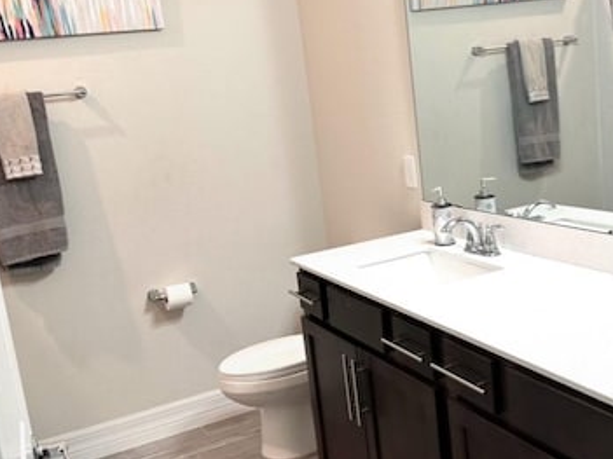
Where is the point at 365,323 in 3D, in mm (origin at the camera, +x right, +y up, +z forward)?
(157, -248, 2000)

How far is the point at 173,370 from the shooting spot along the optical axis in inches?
108

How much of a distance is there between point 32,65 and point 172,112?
0.46m

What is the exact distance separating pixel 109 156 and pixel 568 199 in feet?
5.11

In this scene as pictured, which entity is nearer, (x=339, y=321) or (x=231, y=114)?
(x=339, y=321)

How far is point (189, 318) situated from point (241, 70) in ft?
2.92

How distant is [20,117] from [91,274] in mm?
575

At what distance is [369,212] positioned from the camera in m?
2.71

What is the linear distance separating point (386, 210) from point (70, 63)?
45.8 inches

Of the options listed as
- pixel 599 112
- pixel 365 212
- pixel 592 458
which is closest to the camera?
pixel 592 458

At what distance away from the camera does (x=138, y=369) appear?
2.71 metres

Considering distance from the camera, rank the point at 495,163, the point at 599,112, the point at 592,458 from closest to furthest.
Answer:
the point at 592,458
the point at 599,112
the point at 495,163

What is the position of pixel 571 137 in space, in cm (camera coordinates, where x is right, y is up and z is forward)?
(72, 25, 202)

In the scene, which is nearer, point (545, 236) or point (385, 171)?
point (545, 236)

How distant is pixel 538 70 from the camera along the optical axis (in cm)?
207

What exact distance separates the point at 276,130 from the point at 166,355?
89cm

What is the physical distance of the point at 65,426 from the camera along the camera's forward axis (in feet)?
8.60

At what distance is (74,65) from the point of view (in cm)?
261

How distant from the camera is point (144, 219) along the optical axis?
2.72 m

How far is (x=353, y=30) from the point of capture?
259 cm

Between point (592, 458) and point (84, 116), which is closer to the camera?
point (592, 458)

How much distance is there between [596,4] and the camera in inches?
74.0

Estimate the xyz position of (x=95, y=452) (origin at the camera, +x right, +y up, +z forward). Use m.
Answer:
(-0.67, -0.71, 2.52)
